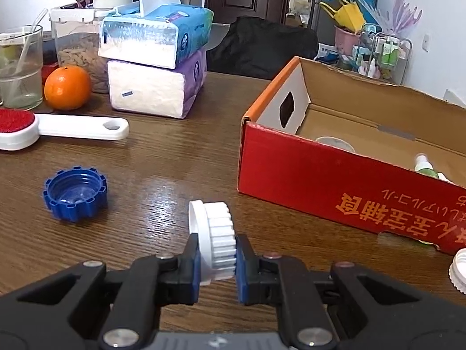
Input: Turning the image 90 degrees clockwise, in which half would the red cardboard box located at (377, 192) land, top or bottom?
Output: bottom
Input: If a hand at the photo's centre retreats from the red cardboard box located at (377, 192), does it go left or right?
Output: left
